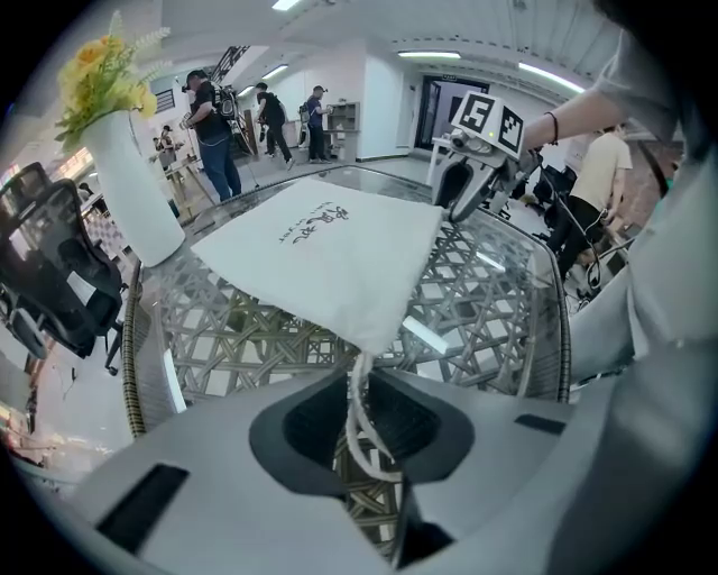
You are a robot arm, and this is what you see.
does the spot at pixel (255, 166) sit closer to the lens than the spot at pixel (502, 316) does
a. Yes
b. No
b
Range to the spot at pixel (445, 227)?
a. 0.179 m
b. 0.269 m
b
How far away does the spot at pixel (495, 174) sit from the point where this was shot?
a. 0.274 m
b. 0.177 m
b
